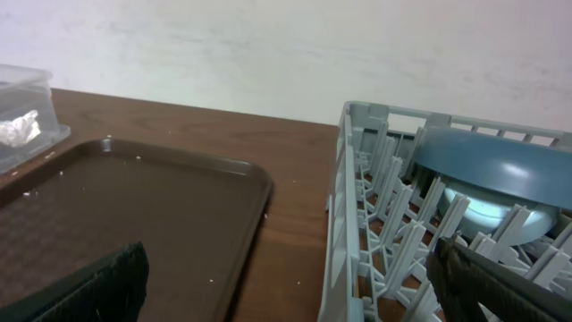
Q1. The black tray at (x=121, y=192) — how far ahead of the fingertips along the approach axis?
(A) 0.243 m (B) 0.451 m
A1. A

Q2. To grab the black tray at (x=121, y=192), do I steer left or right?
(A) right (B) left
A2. B

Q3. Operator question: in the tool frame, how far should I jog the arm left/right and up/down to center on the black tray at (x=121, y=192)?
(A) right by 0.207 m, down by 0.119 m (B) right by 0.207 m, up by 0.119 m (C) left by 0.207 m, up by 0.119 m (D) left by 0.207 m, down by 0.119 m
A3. D

